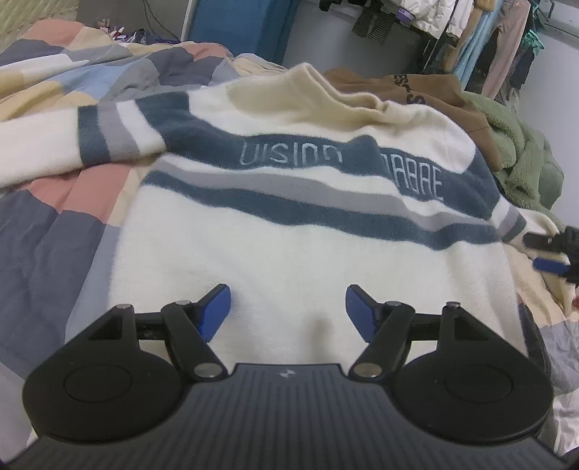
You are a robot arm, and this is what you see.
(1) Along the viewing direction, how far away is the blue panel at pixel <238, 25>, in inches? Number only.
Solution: 49.5
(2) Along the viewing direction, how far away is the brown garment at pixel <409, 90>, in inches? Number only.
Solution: 20.0
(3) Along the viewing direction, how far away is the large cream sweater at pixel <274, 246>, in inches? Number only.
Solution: 9.3
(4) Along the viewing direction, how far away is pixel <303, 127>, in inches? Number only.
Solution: 16.5
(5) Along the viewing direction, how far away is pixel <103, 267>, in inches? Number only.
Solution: 7.9
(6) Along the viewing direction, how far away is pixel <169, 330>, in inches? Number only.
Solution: 3.1
